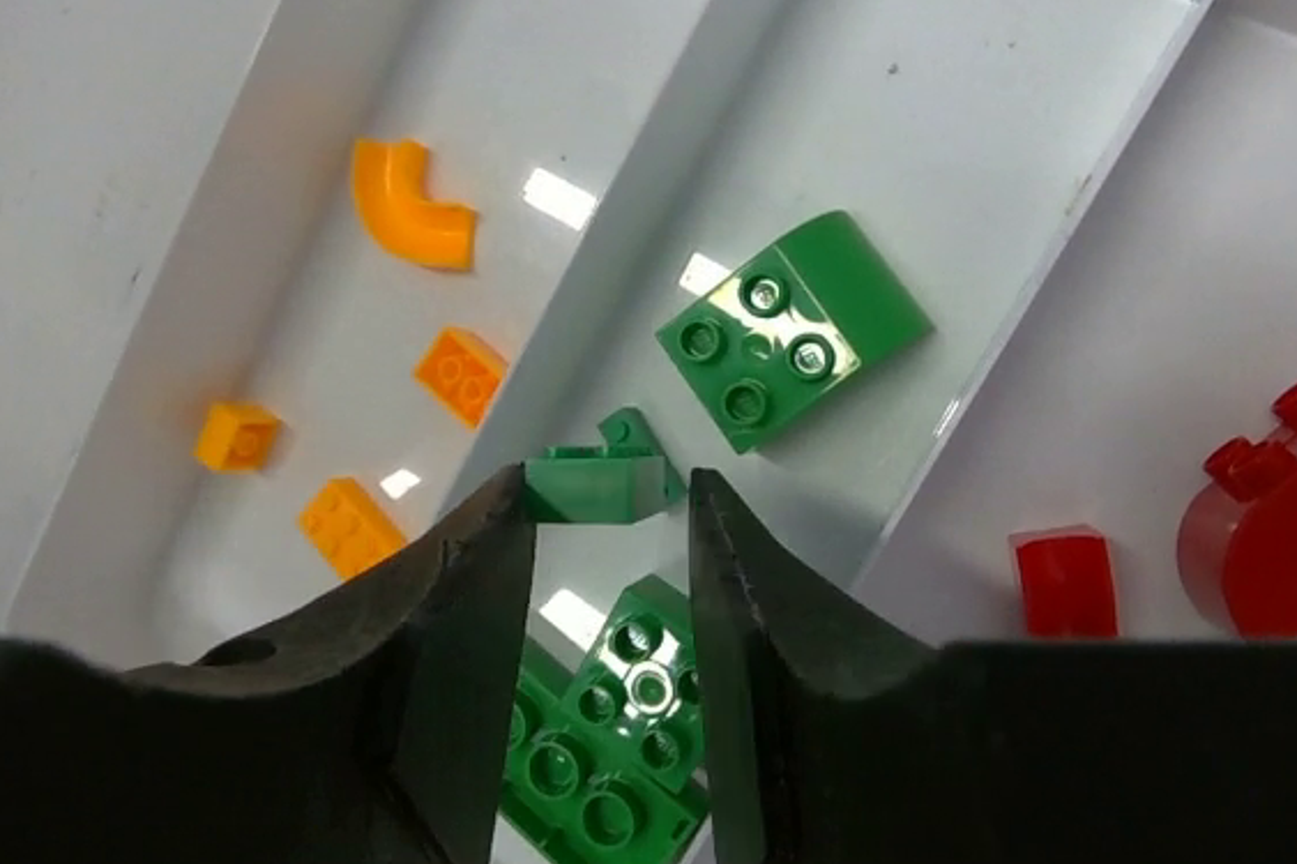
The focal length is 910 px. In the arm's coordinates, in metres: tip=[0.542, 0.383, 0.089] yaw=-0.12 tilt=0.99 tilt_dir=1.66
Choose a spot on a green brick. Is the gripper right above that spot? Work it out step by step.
Green brick: at (634, 687)
Going straight down, the gripper lands at: (607, 490)
Offset right in the image ≈ -0.011 m (measured in the arm's xy plane; from this camera angle, the point appears right of the landing spot)
Offset up in the image ≈ -0.044 m
Image right, in the arm's axes = (cos(yaw), sin(yaw)) = (cos(-0.12), sin(-0.12)) = (0.993, -0.120)
Image up, in the arm's axes = (-sin(yaw), cos(yaw)) = (0.120, 0.993)
Move = offset right × image right + offset up × image up = -0.011 × (0.993, -0.120) + (-0.044) × (0.120, 0.993) = (-0.016, -0.042) m
Goal = tip + move = (0.542, 0.383) + (-0.016, -0.042) = (0.526, 0.341) m
Length of the move = √((-0.016)² + (-0.042)²) = 0.045 m
Lined up (within 0.02 m)? 0.045 ≥ 0.02, so no
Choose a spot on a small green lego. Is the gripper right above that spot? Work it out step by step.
Small green lego: at (814, 312)
Going straight down, the gripper lands at: (607, 490)
Offset right in the image ≈ 0.028 m
Offset up in the image ≈ 0.034 m
Image right, in the arm's axes = (cos(yaw), sin(yaw)) = (cos(-0.12), sin(-0.12)) = (0.993, -0.120)
Image up, in the arm's axes = (-sin(yaw), cos(yaw)) = (0.120, 0.993)
Move = offset right × image right + offset up × image up = 0.028 × (0.993, -0.120) + 0.034 × (0.120, 0.993) = (0.032, 0.030) m
Goal = tip + move = (0.542, 0.383) + (0.032, 0.030) = (0.574, 0.413) m
Length of the move = √(0.032² + 0.030²) = 0.044 m
Lined up (within 0.02 m)? 0.044 ≥ 0.02, so no
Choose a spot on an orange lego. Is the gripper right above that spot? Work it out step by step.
Orange lego: at (425, 231)
Going straight down, the gripper lands at: (607, 490)
Offset right in the image ≈ -0.070 m
Offset up in the image ≈ 0.061 m
Image right, in the arm's axes = (cos(yaw), sin(yaw)) = (cos(-0.12), sin(-0.12)) = (0.993, -0.120)
Image up, in the arm's axes = (-sin(yaw), cos(yaw)) = (0.120, 0.993)
Move = offset right × image right + offset up × image up = -0.070 × (0.993, -0.120) + 0.061 × (0.120, 0.993) = (-0.062, 0.069) m
Goal = tip + move = (0.542, 0.383) + (-0.062, 0.069) = (0.480, 0.452) m
Length of the move = √((-0.062)² + 0.069²) = 0.093 m
Lined up (within 0.02 m)? 0.093 ≥ 0.02, so no
